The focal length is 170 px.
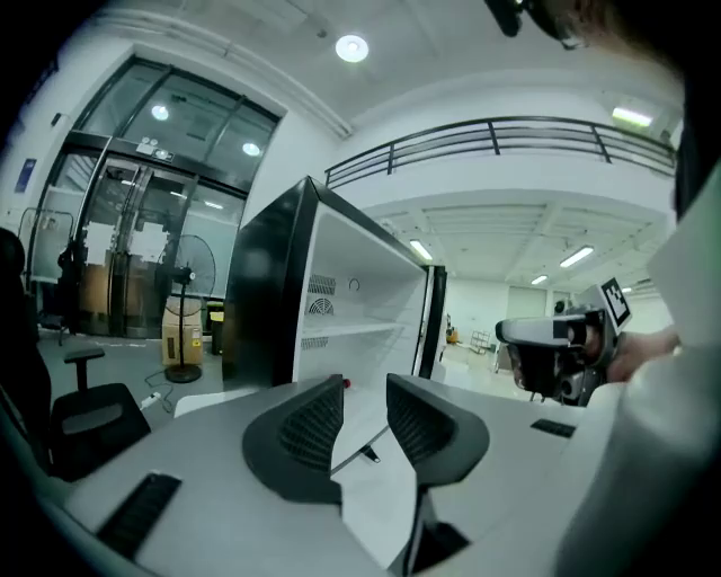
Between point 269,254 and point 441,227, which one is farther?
point 441,227

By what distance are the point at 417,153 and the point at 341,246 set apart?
105.54 inches

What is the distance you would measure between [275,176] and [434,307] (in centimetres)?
327.7

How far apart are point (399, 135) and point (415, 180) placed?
1.394 m

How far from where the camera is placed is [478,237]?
2.594 m

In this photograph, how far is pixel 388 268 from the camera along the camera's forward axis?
42.5cm

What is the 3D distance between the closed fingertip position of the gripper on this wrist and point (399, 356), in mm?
410

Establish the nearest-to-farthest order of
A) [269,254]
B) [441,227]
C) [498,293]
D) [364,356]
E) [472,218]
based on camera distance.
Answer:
[269,254] → [364,356] → [472,218] → [441,227] → [498,293]

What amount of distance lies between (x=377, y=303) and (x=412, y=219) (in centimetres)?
253.9

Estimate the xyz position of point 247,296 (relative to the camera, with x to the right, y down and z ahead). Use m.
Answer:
(-0.172, 0.010, 0.225)

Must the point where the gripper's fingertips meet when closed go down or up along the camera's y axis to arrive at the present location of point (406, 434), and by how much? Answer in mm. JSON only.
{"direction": "down", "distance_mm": 33}

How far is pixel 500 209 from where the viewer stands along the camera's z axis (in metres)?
1.762

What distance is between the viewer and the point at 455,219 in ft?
7.680

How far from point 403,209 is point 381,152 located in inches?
48.80

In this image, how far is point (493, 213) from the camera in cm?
191.0

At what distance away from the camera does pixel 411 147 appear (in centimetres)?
205.1

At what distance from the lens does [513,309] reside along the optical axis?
338.5 cm

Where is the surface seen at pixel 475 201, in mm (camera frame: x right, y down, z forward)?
(1288, -1015, 1596)

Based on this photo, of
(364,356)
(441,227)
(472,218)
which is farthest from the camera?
(441,227)

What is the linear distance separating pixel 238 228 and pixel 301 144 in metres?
2.034

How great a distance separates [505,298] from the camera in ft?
12.151

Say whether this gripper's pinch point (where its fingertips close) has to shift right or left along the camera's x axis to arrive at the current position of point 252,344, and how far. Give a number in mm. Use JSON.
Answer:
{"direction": "left", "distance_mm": 152}

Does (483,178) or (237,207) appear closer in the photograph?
(483,178)

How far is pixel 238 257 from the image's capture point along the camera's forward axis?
0.296 meters

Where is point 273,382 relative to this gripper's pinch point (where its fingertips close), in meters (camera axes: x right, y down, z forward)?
(-0.102, 0.045, 0.045)

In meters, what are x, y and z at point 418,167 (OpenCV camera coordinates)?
(0.727, -1.601, 1.873)

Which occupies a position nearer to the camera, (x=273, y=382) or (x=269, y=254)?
(x=273, y=382)
